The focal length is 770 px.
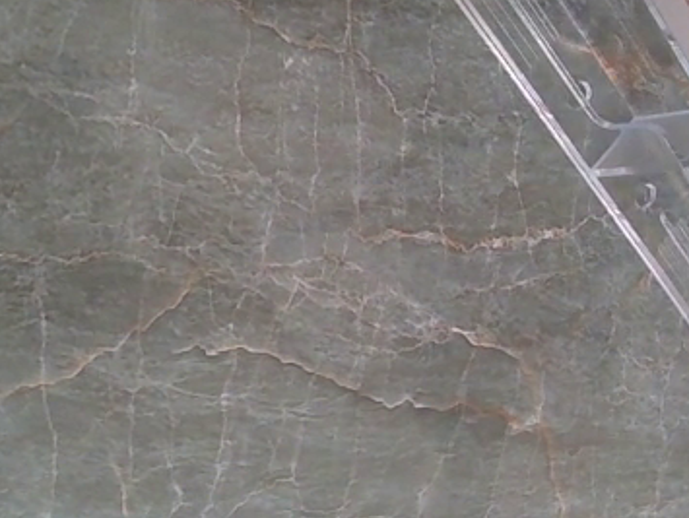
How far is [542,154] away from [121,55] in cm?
10.7

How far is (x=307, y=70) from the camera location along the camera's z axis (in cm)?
17.1

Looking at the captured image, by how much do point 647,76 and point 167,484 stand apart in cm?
16.3

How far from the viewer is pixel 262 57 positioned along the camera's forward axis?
0.167m

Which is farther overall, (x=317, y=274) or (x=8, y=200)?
(x=317, y=274)

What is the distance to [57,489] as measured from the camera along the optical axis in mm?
166

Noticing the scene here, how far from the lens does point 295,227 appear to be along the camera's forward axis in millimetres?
176

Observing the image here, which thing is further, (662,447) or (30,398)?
(662,447)

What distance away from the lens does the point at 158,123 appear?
0.528 ft

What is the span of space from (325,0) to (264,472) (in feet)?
0.363

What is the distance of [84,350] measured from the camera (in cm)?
16.3

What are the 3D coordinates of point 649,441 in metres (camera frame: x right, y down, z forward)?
(0.094, 0.056, 0.232)

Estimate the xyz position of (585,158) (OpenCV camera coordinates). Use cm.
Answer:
(6.5, -2.7, 20.4)

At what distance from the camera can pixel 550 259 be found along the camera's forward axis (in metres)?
0.205

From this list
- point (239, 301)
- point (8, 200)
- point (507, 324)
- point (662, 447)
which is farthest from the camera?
point (662, 447)

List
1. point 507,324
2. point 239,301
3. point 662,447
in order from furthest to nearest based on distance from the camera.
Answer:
point 662,447 → point 507,324 → point 239,301

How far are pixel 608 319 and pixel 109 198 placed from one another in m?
0.140

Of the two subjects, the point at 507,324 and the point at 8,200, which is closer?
the point at 8,200

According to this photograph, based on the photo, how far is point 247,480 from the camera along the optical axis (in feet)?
0.598

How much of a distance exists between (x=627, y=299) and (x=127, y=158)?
0.472 feet

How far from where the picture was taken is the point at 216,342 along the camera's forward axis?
17.4cm

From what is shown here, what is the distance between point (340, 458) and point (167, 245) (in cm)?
7.0

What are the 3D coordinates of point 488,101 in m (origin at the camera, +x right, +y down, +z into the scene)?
(0.036, -0.039, 0.190)
